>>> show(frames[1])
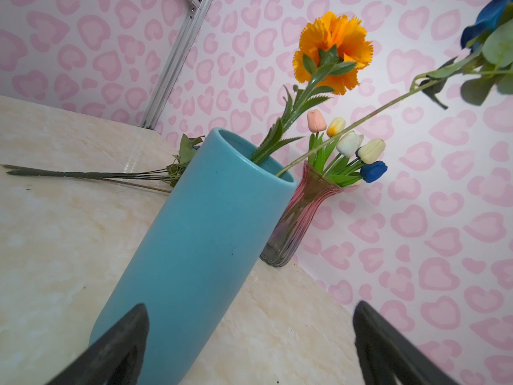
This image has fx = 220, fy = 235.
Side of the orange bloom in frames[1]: right.
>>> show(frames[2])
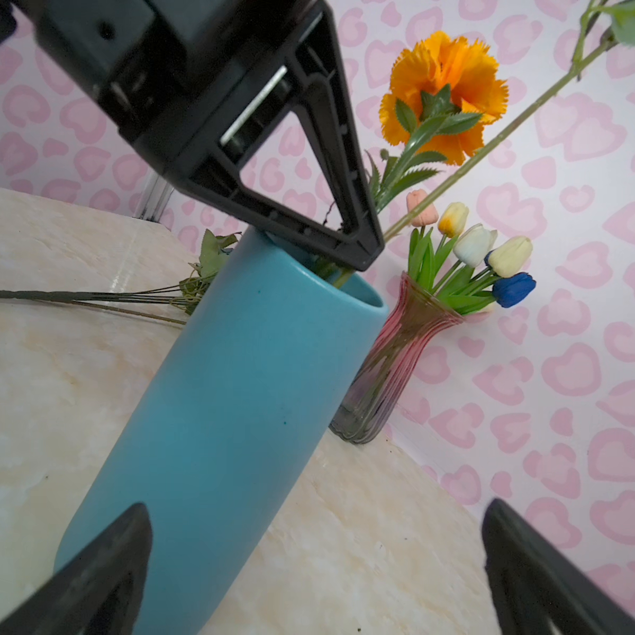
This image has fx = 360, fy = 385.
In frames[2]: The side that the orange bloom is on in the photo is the right.
